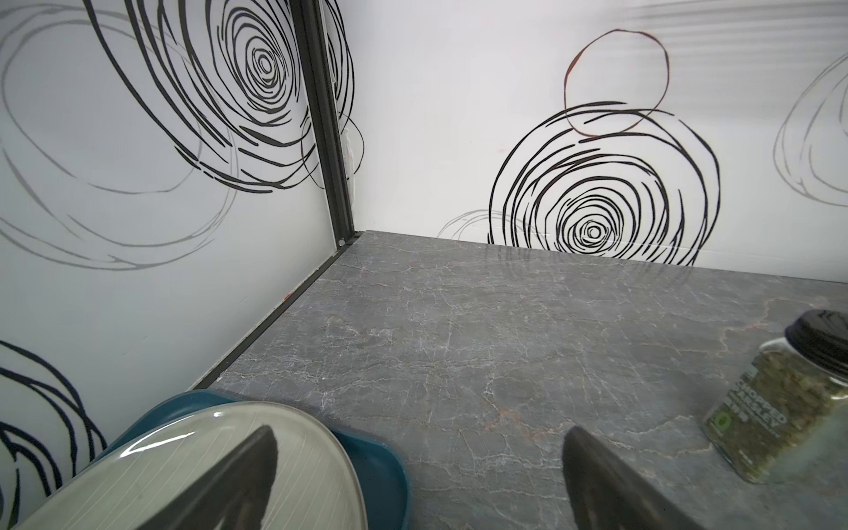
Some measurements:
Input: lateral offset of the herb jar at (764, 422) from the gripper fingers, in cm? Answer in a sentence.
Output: The side offset from the fingertips to the herb jar at (764, 422) works out to 21.0 centimetres to the right.
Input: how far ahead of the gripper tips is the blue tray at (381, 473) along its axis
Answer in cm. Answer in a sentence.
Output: The along-axis distance from the fingertips to the blue tray at (381, 473) works out to 5.6 centimetres.
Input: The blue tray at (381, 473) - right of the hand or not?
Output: No
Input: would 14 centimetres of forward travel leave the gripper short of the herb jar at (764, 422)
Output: No
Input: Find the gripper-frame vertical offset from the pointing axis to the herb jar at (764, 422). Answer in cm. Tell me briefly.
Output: Move the gripper 7.2 centimetres down.
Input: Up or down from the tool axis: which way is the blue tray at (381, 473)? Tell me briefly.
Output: You'd move down.
